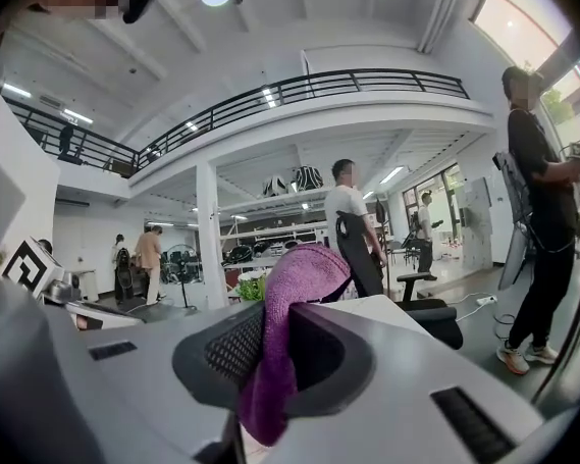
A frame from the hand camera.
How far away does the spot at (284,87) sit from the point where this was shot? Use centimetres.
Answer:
200.2
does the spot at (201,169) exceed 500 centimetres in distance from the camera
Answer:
no
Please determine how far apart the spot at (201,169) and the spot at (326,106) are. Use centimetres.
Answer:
202.3
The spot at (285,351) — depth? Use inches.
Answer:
3.7
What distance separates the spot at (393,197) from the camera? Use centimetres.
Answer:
445.2
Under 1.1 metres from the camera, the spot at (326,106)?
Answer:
no
